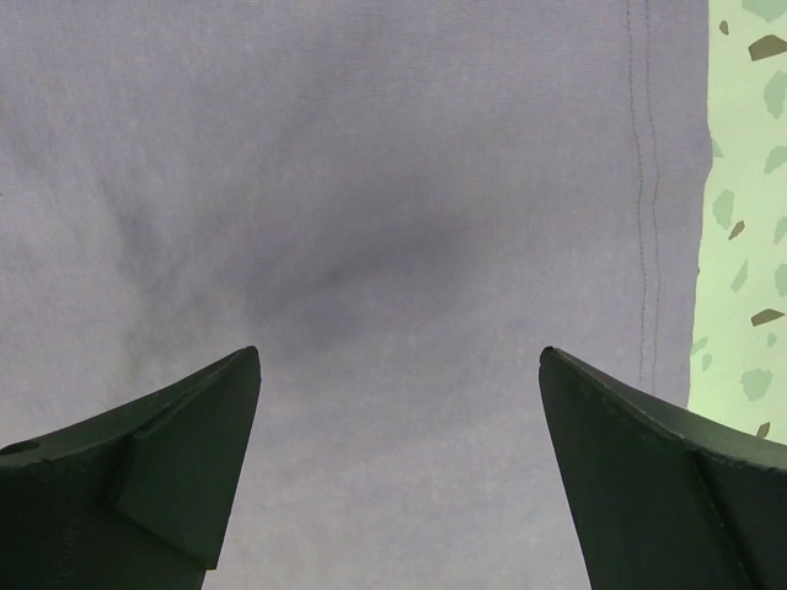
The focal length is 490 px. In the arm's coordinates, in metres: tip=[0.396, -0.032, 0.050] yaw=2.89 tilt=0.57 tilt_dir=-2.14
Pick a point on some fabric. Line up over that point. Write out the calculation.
Fabric: pixel (406, 196)
Where the gripper would land: (379, 315)
Error right in the picture ≈ 0.010 m
Error up in the picture ≈ 0.045 m
Picture right, in the arm's axes = (cos(yaw), sin(yaw)) = (cos(2.89), sin(2.89)) = (-0.969, 0.249)
Picture up, in the arm's axes = (-sin(yaw), cos(yaw)) = (-0.249, -0.969)
Move = error right * picture right + error up * picture up = 0.010 * (-0.969, 0.249) + 0.045 * (-0.249, -0.969) = (-0.021, -0.041) m
Target = tip + move = (0.396, -0.032) + (-0.021, -0.041) = (0.375, -0.073) m
Length of the move = sqrt((-0.021)^2 + (-0.041)^2) = 0.046 m
Already lined up (within 0.02 m)? 0.046 >= 0.02, so no
